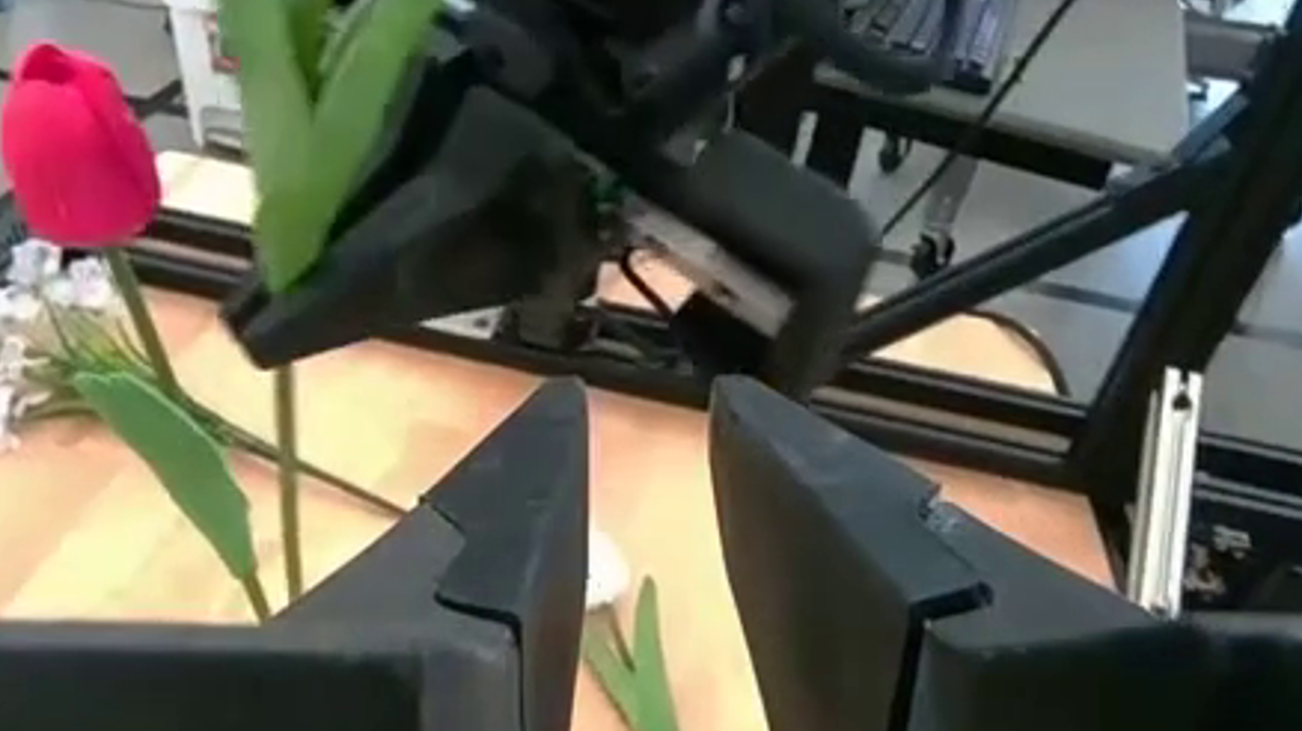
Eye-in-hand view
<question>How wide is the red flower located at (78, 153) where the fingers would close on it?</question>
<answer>0.032 metres</answer>
